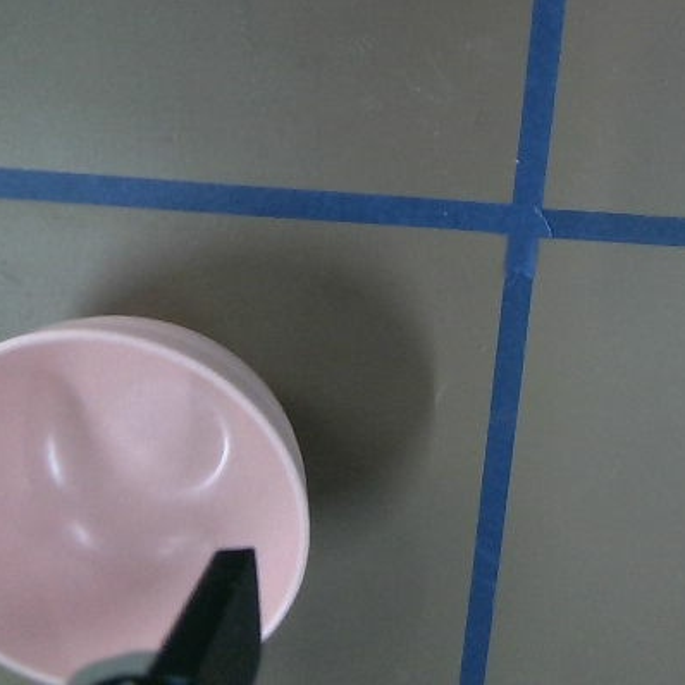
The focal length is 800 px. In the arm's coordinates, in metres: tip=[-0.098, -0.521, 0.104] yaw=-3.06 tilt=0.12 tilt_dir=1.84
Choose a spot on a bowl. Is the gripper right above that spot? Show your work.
Bowl: at (76, 469)
Where the gripper would land: (466, 369)
Gap right in the picture ≈ -0.138 m
Gap up in the picture ≈ -0.034 m
Picture right, in the arm's axes = (cos(yaw), sin(yaw)) = (cos(-3.06), sin(-3.06)) = (-0.997, -0.082)
Picture up, in the arm's axes = (-sin(yaw), cos(yaw)) = (0.082, -0.997)
Move = gap right × picture right + gap up × picture up = -0.138 × (-0.997, -0.082) + (-0.034) × (0.082, -0.997) = (0.135, 0.045) m
Target = tip + move = (-0.098, -0.521) + (0.135, 0.045) = (0.037, -0.476) m
Length of the move = √(0.135² + 0.045²) = 0.142 m
Lined up (within 0.02 m)? 0.142 ≥ 0.02, so no
